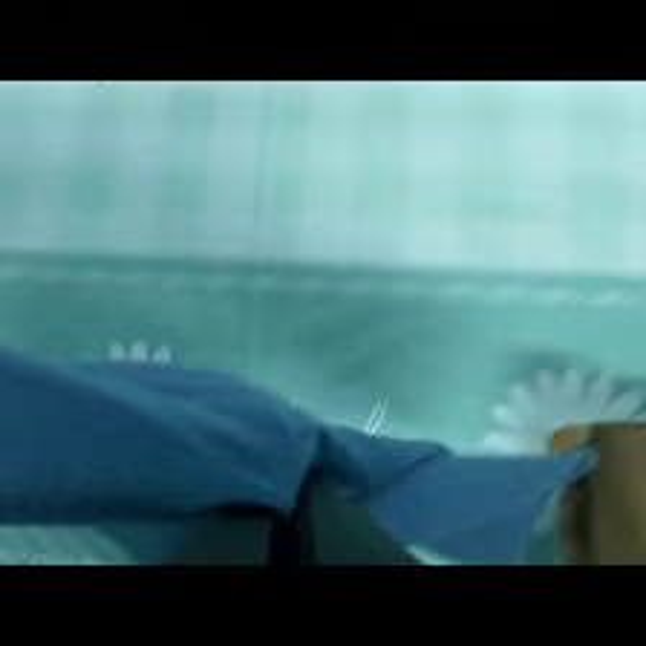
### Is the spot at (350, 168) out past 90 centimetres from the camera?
Nope.

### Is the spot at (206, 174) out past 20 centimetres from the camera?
Yep.

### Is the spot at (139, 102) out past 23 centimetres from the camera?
Yep.

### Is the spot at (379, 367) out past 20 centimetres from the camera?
Yep.

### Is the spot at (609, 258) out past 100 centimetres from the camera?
Nope.

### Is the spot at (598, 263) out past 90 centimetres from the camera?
Nope.

